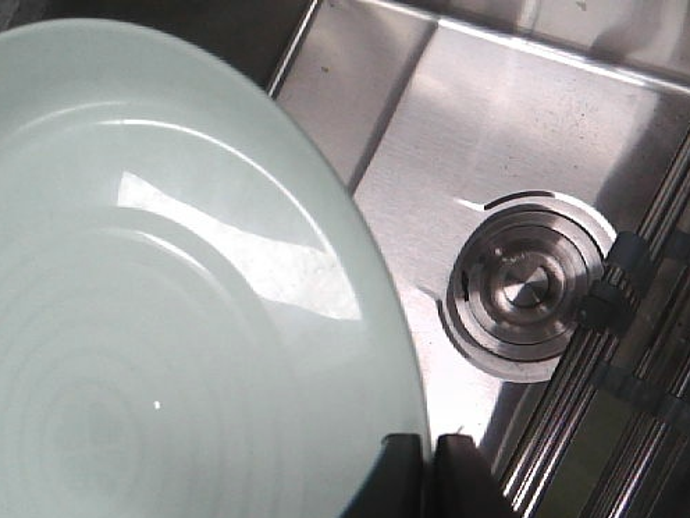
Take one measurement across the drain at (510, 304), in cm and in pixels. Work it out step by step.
Real span ≈ 13.7 cm
Endpoints: (481, 367), (561, 197)
Apparent span = √((561 - 481)² + (367 - 197)²) = 188 px
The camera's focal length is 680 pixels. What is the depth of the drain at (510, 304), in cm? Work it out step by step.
Distance from the camera = focal length · real span / apparent span = 680 · 13.7 / 188 = 49.6 cm
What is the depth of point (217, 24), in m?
0.540
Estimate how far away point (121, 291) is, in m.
0.161
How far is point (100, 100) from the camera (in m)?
0.158
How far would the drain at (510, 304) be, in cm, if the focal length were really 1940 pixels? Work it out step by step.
Distance from the camera = focal length · real span / apparent span = 1940 · 13.7 / 188 = 141.4 cm
